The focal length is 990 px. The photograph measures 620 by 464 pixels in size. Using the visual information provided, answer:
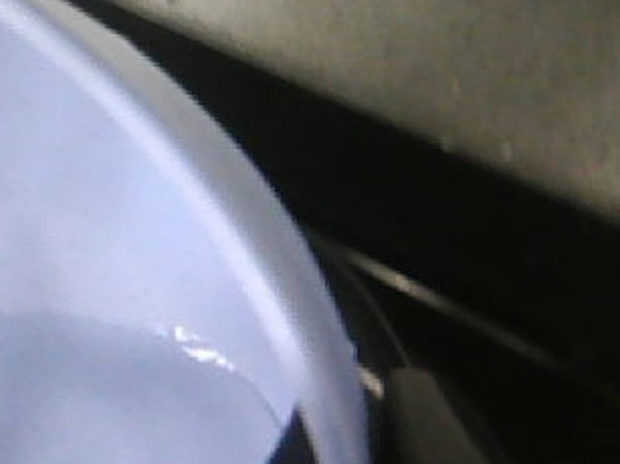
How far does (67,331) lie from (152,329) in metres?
0.015

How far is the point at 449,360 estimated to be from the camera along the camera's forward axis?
336mm

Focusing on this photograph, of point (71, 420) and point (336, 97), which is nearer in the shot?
point (71, 420)

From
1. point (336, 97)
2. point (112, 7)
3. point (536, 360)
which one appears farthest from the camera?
point (112, 7)

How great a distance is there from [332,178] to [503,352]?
3.80 inches

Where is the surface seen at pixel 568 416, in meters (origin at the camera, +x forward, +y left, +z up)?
(0.317, -0.083, -0.059)

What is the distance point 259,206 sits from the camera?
0.101 meters

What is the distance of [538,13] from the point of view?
385 mm

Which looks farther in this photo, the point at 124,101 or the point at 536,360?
the point at 536,360

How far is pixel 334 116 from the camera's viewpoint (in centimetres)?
39.2

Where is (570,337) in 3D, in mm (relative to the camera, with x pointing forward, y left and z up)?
(327, -87, -35)

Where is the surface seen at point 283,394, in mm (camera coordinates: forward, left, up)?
(133, 3, -22)

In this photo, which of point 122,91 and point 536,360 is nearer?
point 122,91

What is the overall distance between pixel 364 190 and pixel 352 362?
27.0 centimetres

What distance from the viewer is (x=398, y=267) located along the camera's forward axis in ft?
1.166

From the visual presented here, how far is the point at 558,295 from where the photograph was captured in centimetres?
33.3

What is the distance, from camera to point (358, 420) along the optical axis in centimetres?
10.2

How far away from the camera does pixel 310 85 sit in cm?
40.5

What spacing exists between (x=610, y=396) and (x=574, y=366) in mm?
15

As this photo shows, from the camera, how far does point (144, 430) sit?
0.489 feet

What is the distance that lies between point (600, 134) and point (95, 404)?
0.837ft

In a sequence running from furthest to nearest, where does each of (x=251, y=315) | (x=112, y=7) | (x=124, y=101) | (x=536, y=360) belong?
(x=112, y=7), (x=536, y=360), (x=251, y=315), (x=124, y=101)

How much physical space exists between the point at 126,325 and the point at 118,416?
1.4 centimetres
